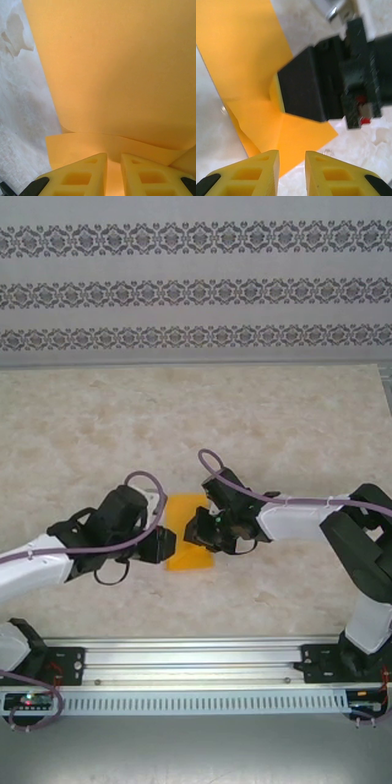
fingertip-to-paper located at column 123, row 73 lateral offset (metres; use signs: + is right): +0.003
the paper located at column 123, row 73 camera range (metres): 0.071
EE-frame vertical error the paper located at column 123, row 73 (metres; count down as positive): -0.052
